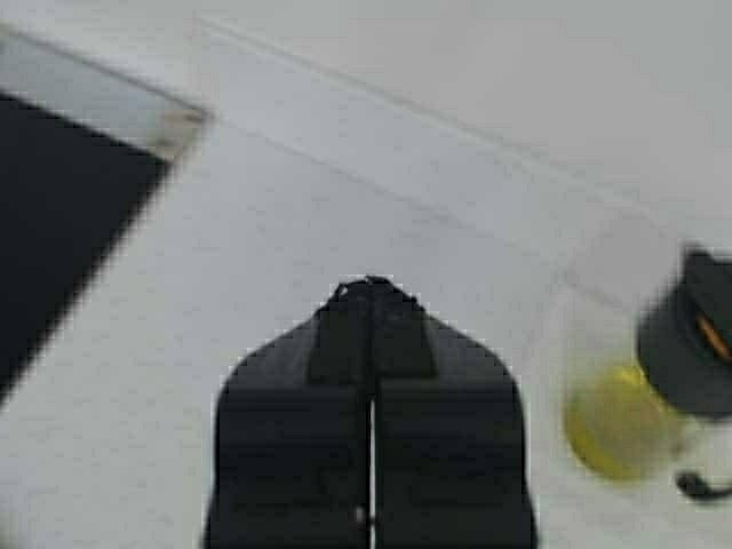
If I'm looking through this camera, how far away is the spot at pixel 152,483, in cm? Around 47.2 cm
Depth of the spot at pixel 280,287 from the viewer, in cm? Around 55.1 cm
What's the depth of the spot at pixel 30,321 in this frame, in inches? Around 19.8 in
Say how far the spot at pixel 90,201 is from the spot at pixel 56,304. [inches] Around 3.5 in
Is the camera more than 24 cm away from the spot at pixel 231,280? Yes
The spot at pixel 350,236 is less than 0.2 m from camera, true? No
